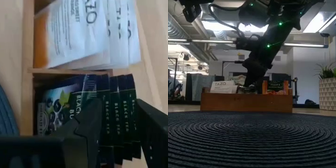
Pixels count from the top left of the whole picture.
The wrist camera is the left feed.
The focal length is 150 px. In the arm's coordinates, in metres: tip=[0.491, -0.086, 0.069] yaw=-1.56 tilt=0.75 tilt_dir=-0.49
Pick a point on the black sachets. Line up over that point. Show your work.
Black sachets: pixel (121, 122)
Where the gripper would land: (111, 110)
Error right in the image ≈ 0.006 m
Error up in the image ≈ -0.009 m
Image right, in the arm's axes = (cos(yaw), sin(yaw)) = (cos(-1.56), sin(-1.56)) = (0.011, -1.000)
Image up, in the arm's axes = (-sin(yaw), cos(yaw)) = (1.000, 0.011)
Move = error right · image right + error up · image up = 0.006 · (0.011, -1.000) + (-0.009) · (1.000, 0.011) = (-0.009, -0.006) m
Goal = tip + move = (0.491, -0.086) + (-0.009, -0.006) = (0.482, -0.092) m
Distance to move = √((-0.009)² + (-0.006)²) = 0.011 m
Lined up before moving (within 0.02 m)? 0.011 < 0.02, so yes
